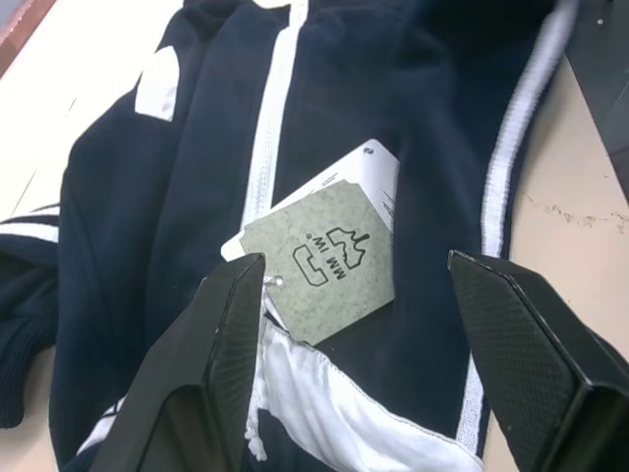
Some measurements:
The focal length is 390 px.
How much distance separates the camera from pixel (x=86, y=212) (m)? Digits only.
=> 0.189
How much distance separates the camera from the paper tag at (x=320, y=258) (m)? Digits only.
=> 0.173
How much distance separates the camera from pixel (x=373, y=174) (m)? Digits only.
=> 0.196
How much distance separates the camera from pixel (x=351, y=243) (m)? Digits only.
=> 0.176
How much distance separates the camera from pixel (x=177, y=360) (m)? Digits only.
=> 0.063
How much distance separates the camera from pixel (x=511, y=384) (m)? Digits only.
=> 0.073
